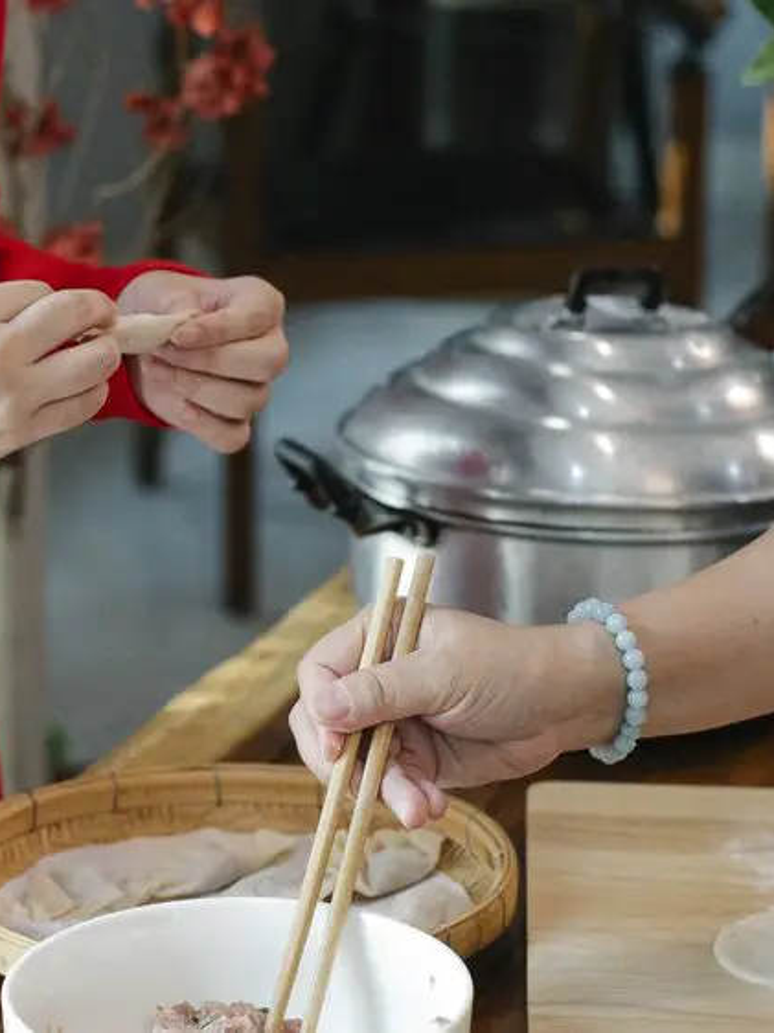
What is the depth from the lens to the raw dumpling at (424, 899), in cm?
110.7
